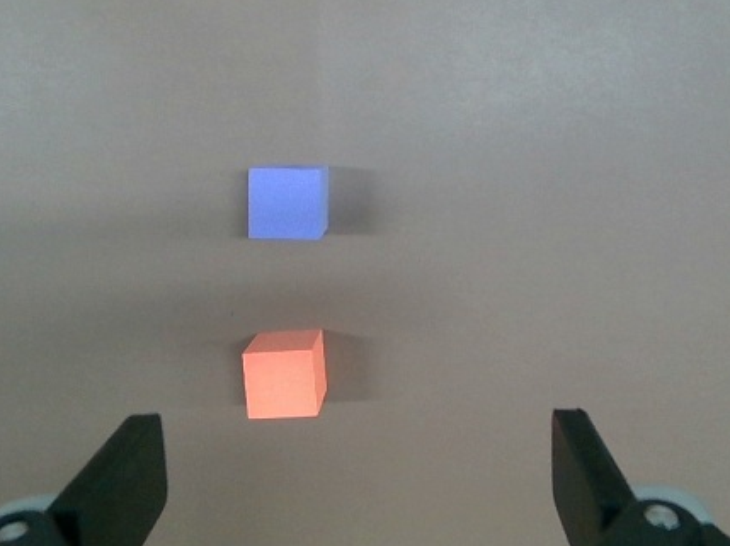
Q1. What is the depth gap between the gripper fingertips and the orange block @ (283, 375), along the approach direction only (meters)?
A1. About 0.394 m, forward only.

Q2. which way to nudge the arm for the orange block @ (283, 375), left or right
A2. I'd say left.

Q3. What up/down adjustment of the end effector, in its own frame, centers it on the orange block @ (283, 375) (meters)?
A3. You'd move 0.154 m down.

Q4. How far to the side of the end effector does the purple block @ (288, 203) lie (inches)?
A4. Best guess: 3.2 in left.

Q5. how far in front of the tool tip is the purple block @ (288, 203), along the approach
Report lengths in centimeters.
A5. The purple block @ (288, 203): 39.2 cm.

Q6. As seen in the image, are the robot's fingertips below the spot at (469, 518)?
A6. No.

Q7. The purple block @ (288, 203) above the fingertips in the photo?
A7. Yes.

